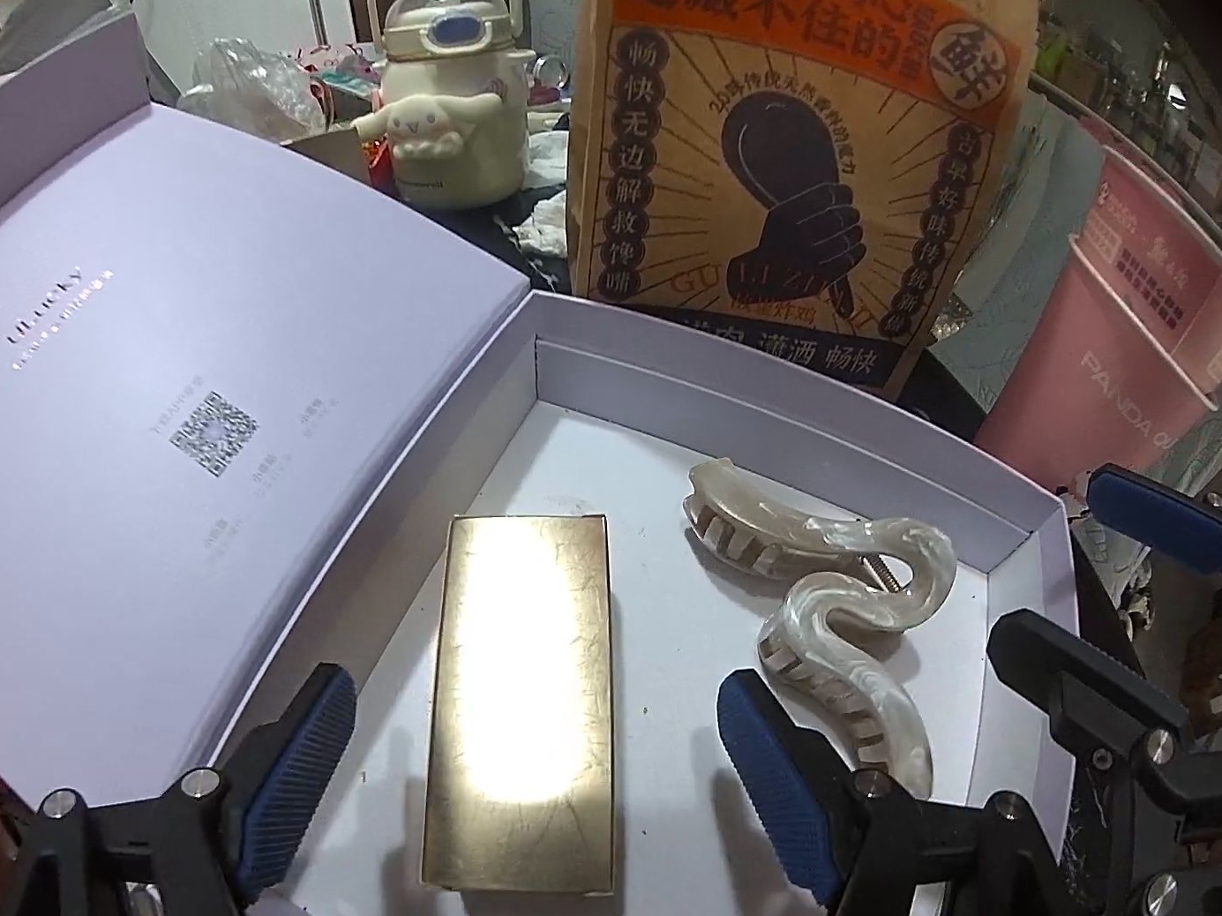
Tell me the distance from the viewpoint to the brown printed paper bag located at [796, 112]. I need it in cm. 11.3
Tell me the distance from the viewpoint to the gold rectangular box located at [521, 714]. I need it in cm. 12.2
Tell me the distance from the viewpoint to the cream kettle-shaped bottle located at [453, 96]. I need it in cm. 23.6
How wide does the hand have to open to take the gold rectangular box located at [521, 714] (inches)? 1.7
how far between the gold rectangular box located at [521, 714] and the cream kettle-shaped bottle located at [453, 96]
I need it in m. 0.314
